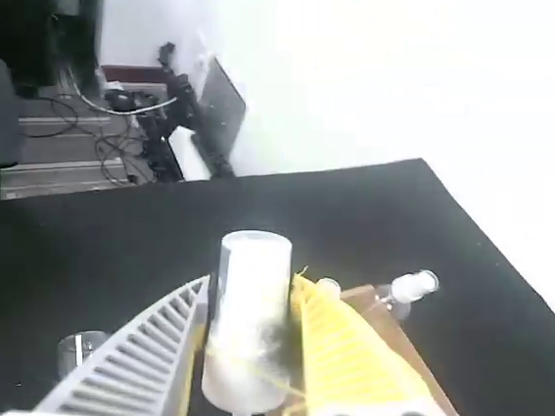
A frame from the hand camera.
<question>Now determine: point [167, 19] or point [489, 150], which is farther from the camera?</question>
<answer>Looking at point [167, 19] and point [489, 150], the one further back is point [167, 19].</answer>
<question>Estimate the distance from the camera to point [405, 208]. Measure in metres.</question>
<answer>Along the camera's viewing axis, point [405, 208] is 0.677 meters out.</answer>
<question>I'm trying to figure out if point [170, 10] or point [71, 401] is closer to the camera. Which?</question>
<answer>Looking at point [170, 10] and point [71, 401], what sits nearer the lens is point [71, 401].</answer>
<question>I need to know which of point [16, 141] and point [447, 285] is farther from the camera.</question>
<answer>Between point [16, 141] and point [447, 285], the greater distance from the camera belongs to point [16, 141].</answer>
<question>How far would I have to move to get from point [489, 150] to point [167, 19] in a straight line, in metres?</question>
<answer>The straight-line distance between point [489, 150] and point [167, 19] is 1.500 meters.</answer>
